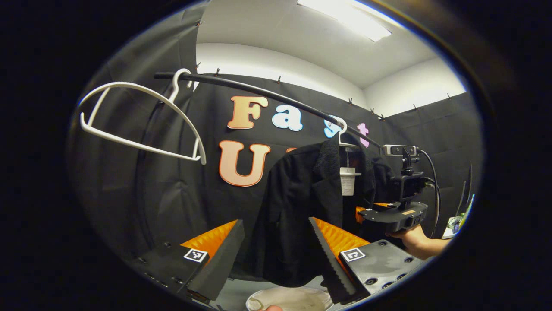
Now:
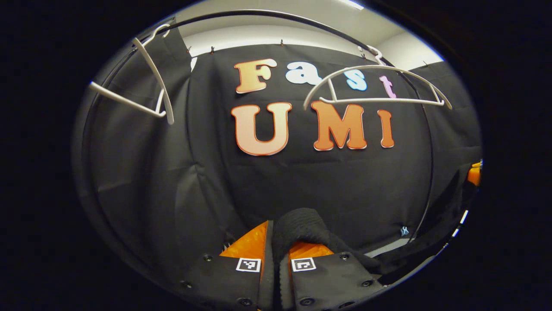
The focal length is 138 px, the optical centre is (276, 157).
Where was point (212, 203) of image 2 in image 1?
[188, 217]
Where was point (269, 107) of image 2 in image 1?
[251, 147]
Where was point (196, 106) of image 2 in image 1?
[190, 129]
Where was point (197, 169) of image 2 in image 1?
[182, 186]
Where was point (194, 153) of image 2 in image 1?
[181, 171]
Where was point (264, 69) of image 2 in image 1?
[256, 108]
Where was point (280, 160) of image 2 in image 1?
[252, 191]
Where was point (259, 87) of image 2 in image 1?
[248, 125]
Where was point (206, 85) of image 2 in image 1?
[204, 111]
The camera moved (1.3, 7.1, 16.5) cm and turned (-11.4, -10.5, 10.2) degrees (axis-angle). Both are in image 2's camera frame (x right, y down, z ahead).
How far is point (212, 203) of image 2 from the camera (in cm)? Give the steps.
Match in image 1: (188, 217)
Lens distortion: too large to triangulate
Depth ≈ 75.6 cm
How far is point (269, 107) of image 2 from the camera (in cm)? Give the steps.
Match in image 1: (251, 147)
Lens distortion: too large to triangulate
Depth ≈ 75.3 cm
